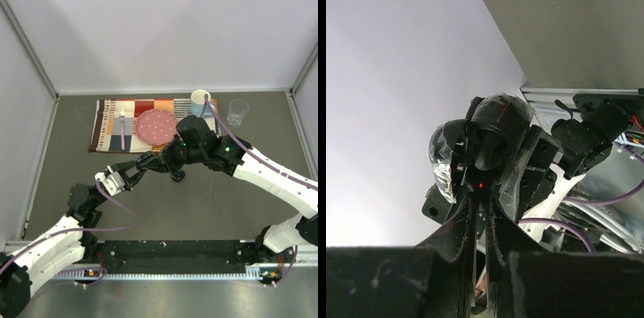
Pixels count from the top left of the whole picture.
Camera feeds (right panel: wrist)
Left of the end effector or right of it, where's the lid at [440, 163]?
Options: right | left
left

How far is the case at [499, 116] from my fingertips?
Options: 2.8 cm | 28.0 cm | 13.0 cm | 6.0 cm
6.0 cm

